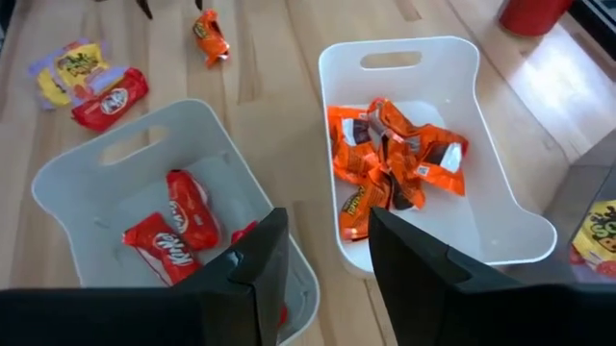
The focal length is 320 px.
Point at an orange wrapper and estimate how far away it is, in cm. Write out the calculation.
Position in the image: (213, 43)
Edges: (197, 42), (222, 33)
Apparent span = √((222 − 197)² + (42 − 33)²) = 27 px
Real span ≈ 3.1 cm
Depth = focal length × real span ÷ apparent span = 320 × 3.1 ÷ 27 = 36.7 cm
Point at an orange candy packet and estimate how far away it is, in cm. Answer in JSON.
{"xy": [353, 153], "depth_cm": 27.9}
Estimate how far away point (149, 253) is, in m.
0.26
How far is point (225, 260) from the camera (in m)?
0.07
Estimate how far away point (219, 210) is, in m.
0.29
